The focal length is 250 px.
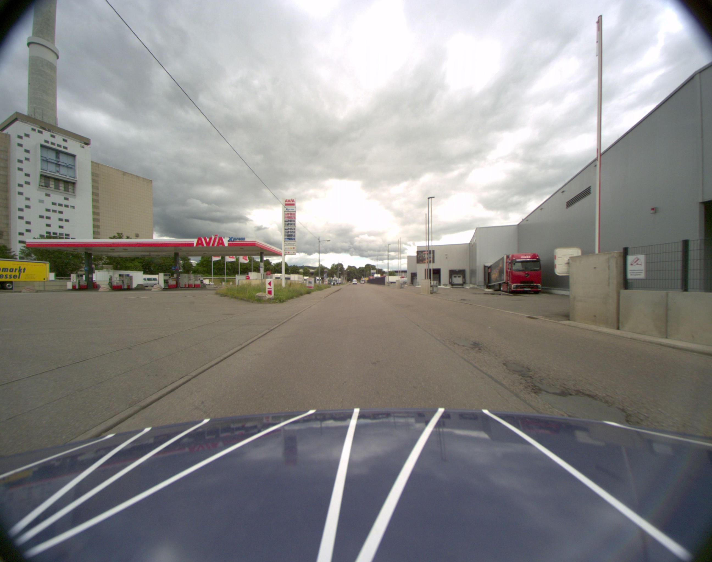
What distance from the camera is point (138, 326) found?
877 cm

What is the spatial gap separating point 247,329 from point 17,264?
47.9 meters

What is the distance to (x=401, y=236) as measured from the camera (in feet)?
133

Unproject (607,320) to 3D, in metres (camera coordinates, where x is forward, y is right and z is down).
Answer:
(6.85, 6.84, 1.00)

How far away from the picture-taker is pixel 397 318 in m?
9.89

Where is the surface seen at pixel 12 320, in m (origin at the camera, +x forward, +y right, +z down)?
(10.21, -14.07, 1.50)

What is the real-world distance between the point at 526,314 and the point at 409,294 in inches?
534

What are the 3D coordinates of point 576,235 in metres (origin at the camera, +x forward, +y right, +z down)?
(19.96, 17.50, -3.88)

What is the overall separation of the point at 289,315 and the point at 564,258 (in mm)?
10832

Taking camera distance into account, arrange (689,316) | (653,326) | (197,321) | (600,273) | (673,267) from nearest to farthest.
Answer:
(689,316) → (653,326) → (600,273) → (197,321) → (673,267)

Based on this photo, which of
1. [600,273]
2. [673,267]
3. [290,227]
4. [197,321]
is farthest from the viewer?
[290,227]

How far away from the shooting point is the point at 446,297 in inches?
719

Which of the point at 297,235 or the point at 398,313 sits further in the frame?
the point at 297,235

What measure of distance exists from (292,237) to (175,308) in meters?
14.6

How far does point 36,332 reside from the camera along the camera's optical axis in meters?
8.10

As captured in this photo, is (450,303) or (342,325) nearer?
(342,325)

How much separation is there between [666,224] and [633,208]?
272 cm

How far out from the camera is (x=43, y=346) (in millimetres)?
6171

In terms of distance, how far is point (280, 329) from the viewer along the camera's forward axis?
877 cm

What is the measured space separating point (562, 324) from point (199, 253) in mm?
39783

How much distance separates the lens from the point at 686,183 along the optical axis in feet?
34.2

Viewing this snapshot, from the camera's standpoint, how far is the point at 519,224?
3683 cm

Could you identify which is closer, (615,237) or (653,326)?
(653,326)
